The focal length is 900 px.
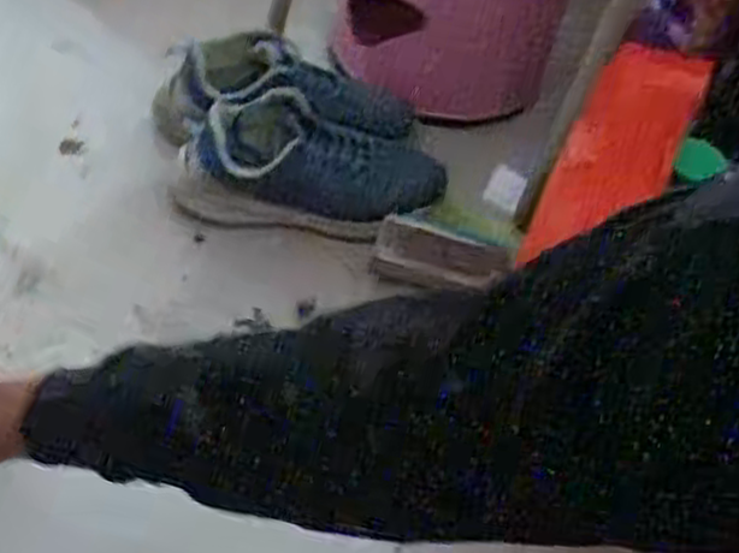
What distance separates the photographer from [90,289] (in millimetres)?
783

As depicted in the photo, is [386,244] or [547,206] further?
[386,244]

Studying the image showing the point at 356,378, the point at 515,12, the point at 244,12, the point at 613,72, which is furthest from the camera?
the point at 244,12

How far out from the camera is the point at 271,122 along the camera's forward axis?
82.0 cm

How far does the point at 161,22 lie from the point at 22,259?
1.843 feet

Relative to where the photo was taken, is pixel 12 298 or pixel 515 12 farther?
pixel 515 12

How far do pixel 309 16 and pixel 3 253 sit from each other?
622 millimetres

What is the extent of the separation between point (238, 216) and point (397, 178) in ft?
0.509

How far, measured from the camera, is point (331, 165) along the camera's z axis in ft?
2.724

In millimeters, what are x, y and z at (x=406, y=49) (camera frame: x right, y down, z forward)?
(39, -248, 1001)

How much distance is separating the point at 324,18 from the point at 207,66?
43.0 cm

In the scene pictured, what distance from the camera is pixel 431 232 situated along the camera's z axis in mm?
807

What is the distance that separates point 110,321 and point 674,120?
476mm

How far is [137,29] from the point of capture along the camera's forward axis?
1273mm

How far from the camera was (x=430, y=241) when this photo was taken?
2.636 feet

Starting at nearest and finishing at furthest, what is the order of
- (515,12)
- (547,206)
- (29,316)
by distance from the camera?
(547,206) < (29,316) < (515,12)

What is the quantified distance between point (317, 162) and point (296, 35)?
56.5 centimetres

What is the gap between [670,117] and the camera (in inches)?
21.86

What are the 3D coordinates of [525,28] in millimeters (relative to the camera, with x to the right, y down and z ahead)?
(170, -275, 1028)

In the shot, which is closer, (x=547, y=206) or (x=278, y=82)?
(x=547, y=206)

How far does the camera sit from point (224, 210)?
82.1 centimetres

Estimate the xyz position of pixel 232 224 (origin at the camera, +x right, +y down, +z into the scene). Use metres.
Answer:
(-0.127, -0.049, 0.830)

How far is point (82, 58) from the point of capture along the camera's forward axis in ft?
3.299
